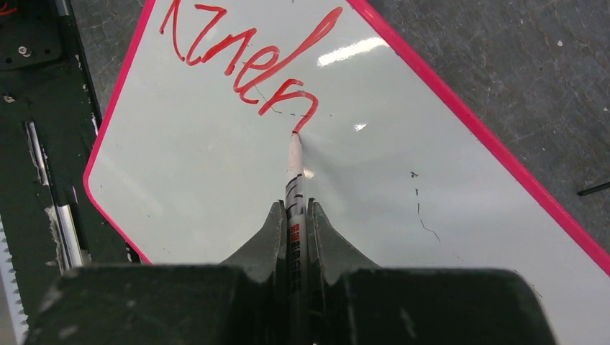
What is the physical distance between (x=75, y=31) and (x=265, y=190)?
12.57 inches

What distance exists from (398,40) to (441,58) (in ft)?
0.890

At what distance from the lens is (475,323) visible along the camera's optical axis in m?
0.031

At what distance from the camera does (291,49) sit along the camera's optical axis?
0.541 ft

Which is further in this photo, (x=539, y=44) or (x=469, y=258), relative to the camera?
(x=539, y=44)

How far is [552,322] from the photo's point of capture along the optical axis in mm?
160

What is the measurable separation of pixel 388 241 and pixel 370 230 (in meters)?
0.013

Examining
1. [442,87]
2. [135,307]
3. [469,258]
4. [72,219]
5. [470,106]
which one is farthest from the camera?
[470,106]

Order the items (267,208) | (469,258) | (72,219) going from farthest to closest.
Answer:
(72,219) → (267,208) → (469,258)

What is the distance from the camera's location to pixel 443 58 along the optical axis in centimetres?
37.3

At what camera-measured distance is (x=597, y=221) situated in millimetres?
367

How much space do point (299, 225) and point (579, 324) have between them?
15.7 cm

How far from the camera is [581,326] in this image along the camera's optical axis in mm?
155

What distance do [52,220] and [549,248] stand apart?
1.392 feet

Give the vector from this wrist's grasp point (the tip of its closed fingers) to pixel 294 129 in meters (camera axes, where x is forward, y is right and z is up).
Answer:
(0.035, -0.004, 0.043)

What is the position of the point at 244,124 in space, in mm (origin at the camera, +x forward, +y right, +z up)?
(198, -37, 31)

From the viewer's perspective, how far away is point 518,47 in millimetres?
380

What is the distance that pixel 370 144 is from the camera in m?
0.169

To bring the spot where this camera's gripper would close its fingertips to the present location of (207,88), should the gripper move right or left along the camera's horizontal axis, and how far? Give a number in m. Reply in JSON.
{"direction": "left", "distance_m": 0.060}

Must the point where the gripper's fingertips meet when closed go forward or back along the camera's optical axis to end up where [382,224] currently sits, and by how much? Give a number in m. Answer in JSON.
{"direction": "forward", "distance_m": 0.034}

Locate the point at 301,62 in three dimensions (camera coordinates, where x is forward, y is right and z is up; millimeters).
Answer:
(166, -1, 59)

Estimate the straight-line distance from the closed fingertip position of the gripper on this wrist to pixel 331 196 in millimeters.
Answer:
47

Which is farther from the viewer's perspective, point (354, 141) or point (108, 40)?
point (108, 40)

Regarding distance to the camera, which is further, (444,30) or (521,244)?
(444,30)

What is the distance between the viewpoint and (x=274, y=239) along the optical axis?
9.4 centimetres

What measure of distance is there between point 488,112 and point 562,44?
13.4 centimetres

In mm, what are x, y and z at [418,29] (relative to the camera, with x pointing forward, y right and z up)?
(374, 139, 174)
